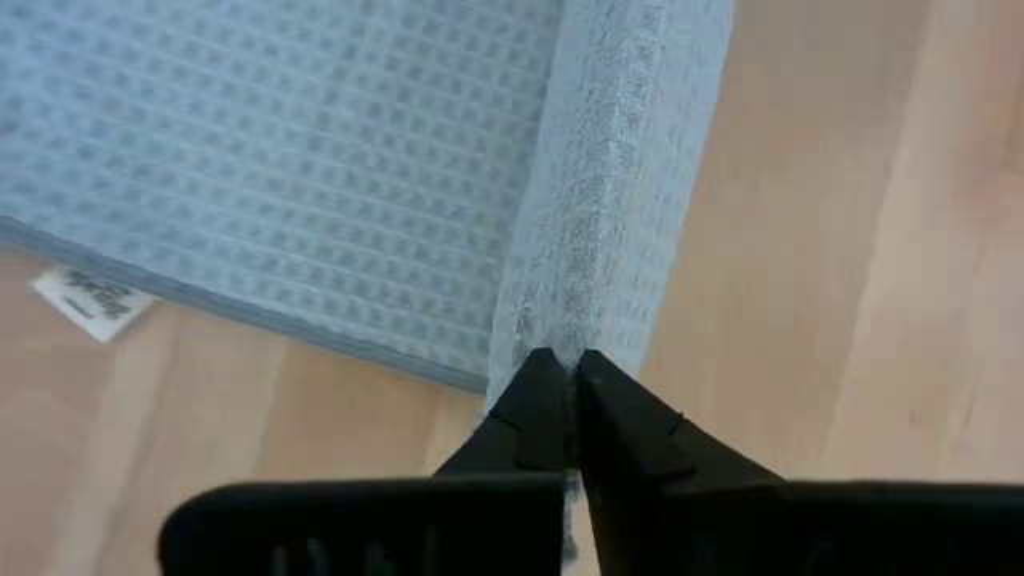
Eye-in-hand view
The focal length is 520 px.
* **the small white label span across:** 0.014m
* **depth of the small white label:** 0.146m
